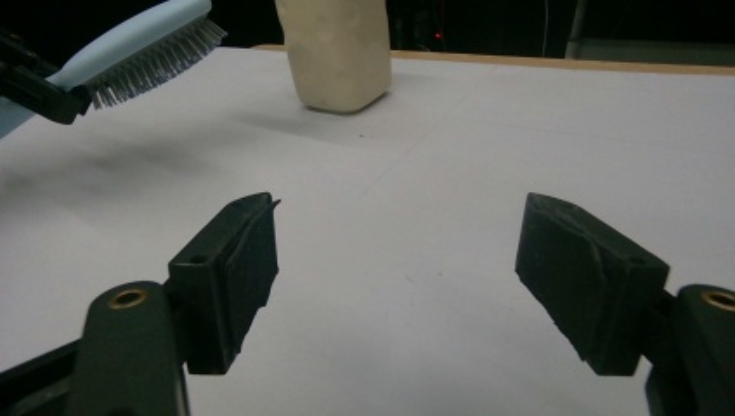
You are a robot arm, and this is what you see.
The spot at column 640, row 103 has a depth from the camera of 12.3 inches.
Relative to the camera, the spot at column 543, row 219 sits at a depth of 3.5 inches.
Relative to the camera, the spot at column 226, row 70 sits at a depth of 21.6 inches.
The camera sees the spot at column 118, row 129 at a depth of 16.1 inches.
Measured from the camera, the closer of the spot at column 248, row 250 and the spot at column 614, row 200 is the spot at column 248, row 250.
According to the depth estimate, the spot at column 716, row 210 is 8.0 inches from the camera.
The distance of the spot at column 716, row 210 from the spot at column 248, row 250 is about 9.7 inches.
